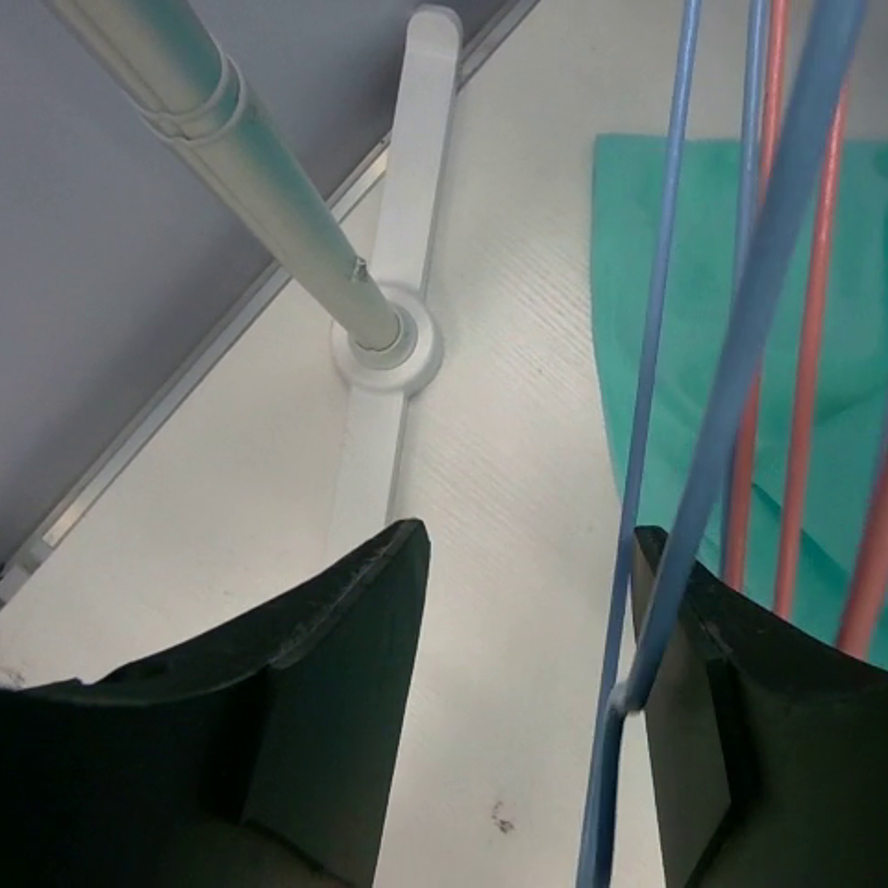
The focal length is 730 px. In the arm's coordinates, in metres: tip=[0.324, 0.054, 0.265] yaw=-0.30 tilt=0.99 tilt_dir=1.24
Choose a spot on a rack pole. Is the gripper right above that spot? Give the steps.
Rack pole: at (263, 167)
Spot straight below the gripper: (517, 536)
Offset right in the image ≈ -0.064 m
Offset up in the image ≈ 0.088 m
Image right, in the arm's axes = (cos(yaw), sin(yaw)) = (cos(-0.30), sin(-0.30)) = (0.955, -0.296)
Image up, in the arm's axes = (-sin(yaw), cos(yaw)) = (0.296, 0.955)
Move = offset right × image right + offset up × image up = -0.064 × (0.955, -0.296) + 0.088 × (0.296, 0.955) = (-0.035, 0.103) m
New position = tip + move = (0.324, 0.054) + (-0.035, 0.103) = (0.289, 0.157) m
Distance to move = √((-0.035)² + 0.103²) = 0.109 m
Lined up (within 0.02 m)? 0.109 ≥ 0.02, so no
